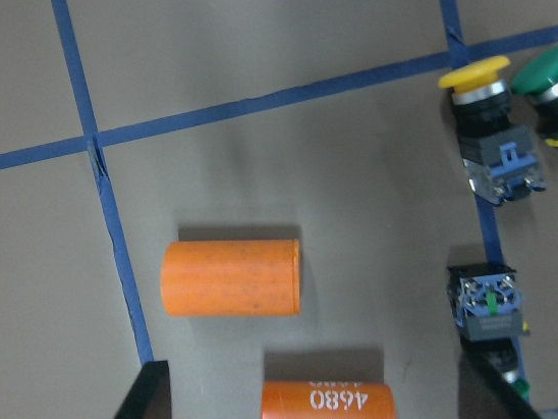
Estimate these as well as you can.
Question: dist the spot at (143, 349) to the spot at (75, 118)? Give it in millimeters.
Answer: 162 mm

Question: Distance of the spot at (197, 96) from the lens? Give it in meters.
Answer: 0.303 m

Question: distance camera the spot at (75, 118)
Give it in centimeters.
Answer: 30.9 cm

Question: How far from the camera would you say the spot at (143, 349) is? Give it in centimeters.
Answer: 32.5 cm

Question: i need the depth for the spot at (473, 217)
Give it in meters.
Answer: 0.304 m

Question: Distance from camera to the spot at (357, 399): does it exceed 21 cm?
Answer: yes

